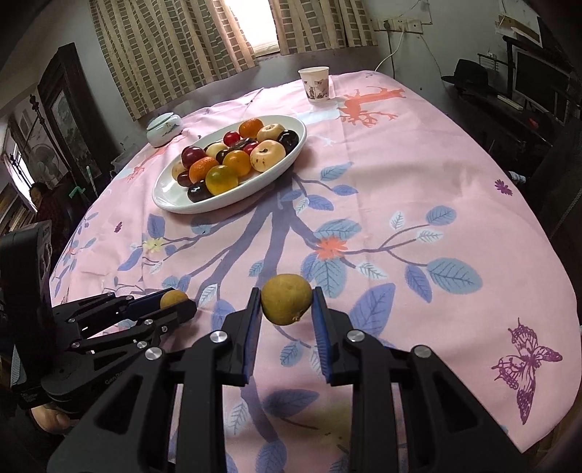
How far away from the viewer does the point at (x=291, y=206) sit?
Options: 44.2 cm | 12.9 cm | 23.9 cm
23.9 cm
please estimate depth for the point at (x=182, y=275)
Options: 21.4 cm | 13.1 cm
21.4 cm
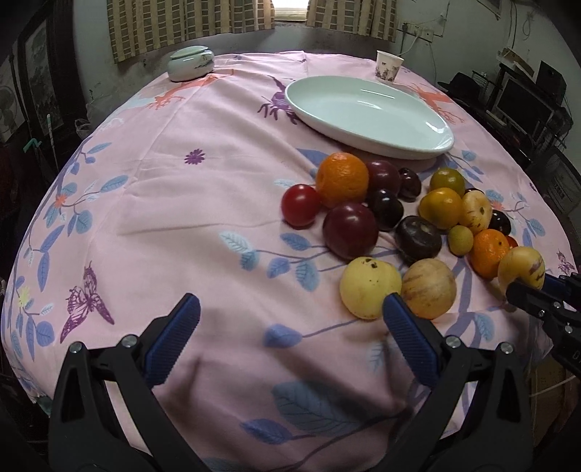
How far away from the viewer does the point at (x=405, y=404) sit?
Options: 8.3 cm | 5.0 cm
8.3 cm
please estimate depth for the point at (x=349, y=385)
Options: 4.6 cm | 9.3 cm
9.3 cm
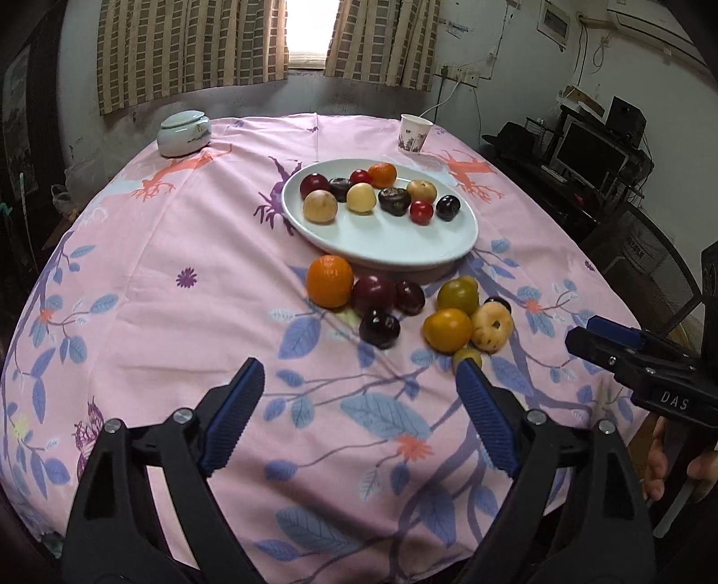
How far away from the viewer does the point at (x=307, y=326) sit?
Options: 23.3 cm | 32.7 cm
23.3 cm
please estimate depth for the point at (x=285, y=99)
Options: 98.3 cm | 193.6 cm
98.3 cm
